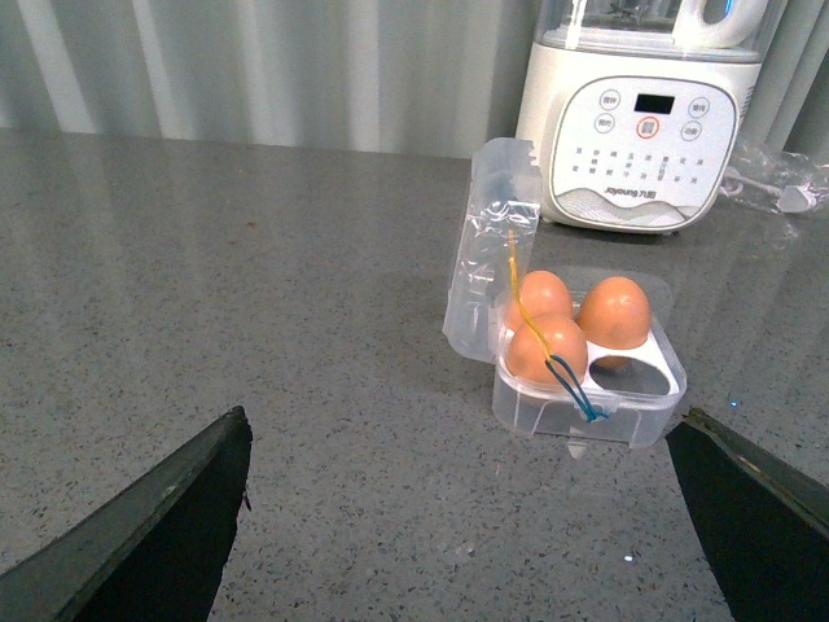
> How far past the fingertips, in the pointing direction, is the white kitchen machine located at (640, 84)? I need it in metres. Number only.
0.406
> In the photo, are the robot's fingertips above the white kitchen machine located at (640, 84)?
no
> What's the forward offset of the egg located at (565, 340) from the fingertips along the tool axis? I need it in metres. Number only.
0.152
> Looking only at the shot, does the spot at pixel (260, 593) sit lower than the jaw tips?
yes
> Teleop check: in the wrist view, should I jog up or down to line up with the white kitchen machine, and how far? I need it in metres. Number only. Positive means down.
-0.023
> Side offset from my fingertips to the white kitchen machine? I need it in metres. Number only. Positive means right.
0.187
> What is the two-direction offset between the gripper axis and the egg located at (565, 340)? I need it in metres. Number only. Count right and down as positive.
0.071, 0.076
